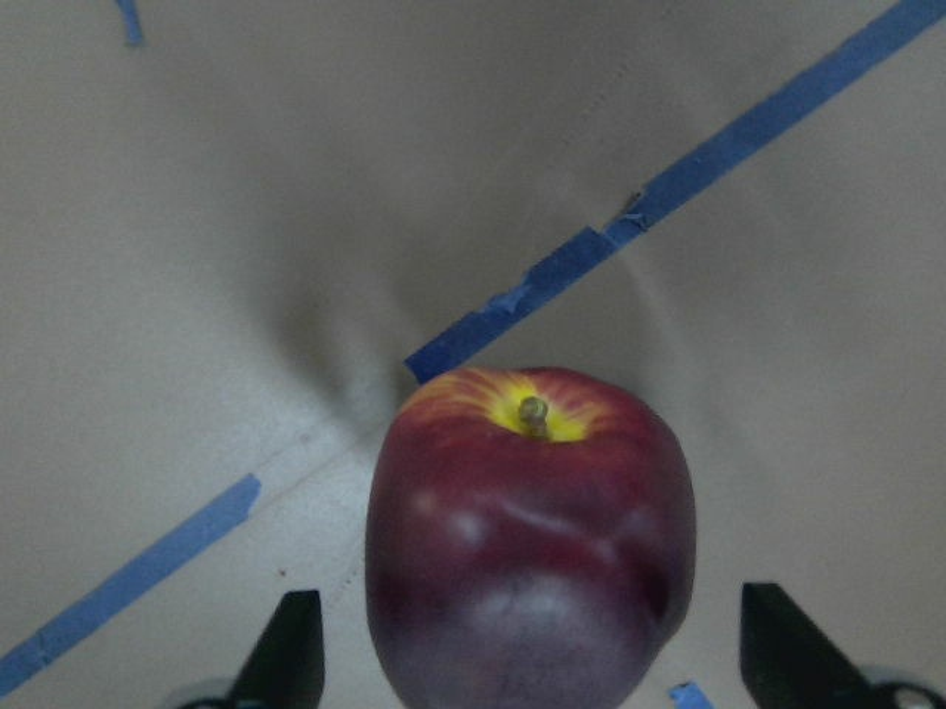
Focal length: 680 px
How far do you have to raise or lower the gripper, in its own frame, to point straight at the apple?
1: down: 2.7cm
2: up: 2.7cm
2
